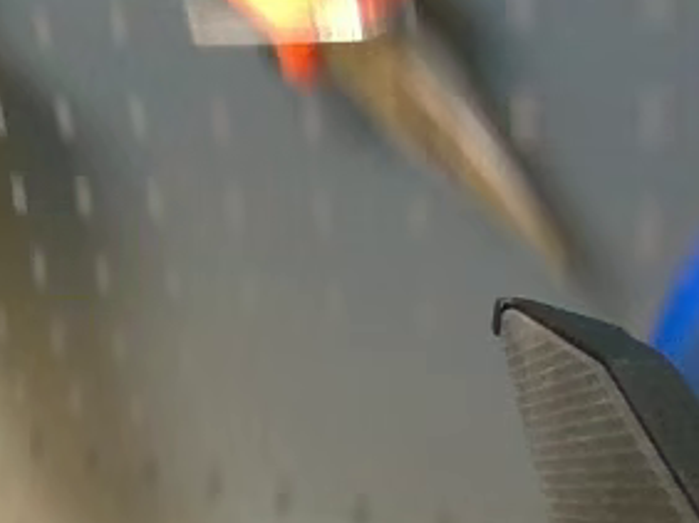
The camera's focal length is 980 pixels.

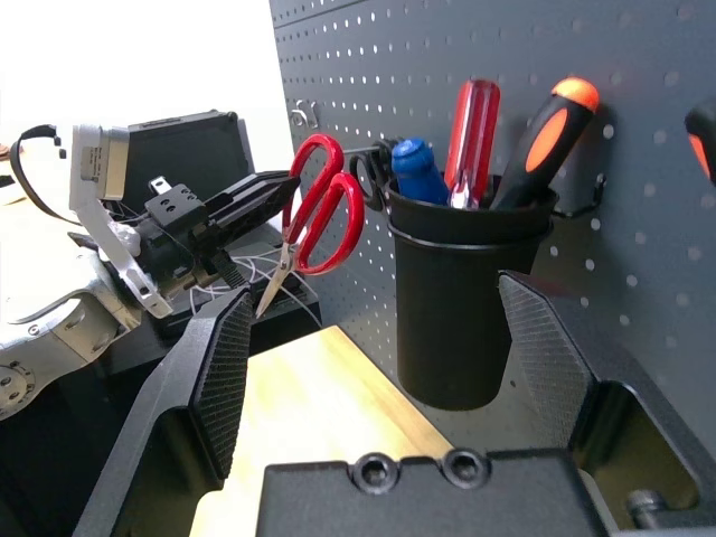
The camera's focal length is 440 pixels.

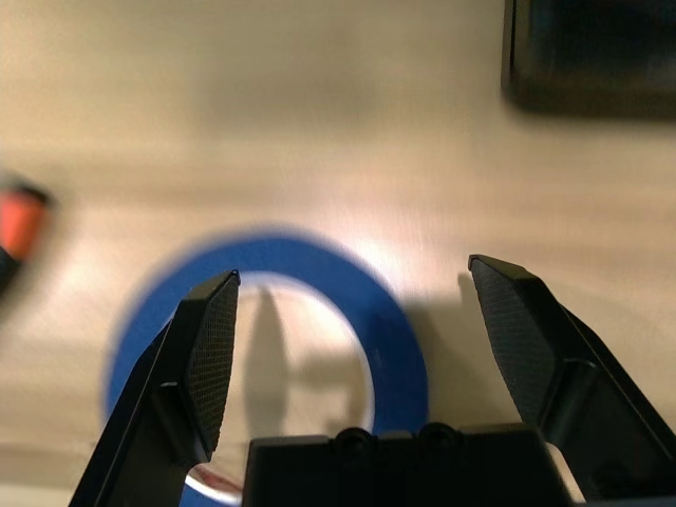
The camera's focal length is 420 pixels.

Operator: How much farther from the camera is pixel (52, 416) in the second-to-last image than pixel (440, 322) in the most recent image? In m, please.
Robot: 0.467 m.
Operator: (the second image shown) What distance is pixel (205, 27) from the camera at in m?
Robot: About 1.181 m.
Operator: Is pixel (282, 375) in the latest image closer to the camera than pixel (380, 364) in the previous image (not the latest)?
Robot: Yep.
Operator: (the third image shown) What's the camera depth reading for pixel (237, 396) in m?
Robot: About 0.178 m.
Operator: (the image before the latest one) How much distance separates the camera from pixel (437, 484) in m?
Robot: About 0.060 m.
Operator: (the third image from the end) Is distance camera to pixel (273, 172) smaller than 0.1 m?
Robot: Nope.
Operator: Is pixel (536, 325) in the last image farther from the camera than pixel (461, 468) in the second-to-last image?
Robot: Yep.
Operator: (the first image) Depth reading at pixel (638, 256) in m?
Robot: About 0.229 m.
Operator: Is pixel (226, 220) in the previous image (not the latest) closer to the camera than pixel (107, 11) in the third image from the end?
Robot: Nope.
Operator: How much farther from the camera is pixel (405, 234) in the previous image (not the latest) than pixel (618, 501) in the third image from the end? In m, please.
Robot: 0.096 m.
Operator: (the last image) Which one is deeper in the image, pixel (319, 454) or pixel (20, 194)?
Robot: Pixel (20, 194).
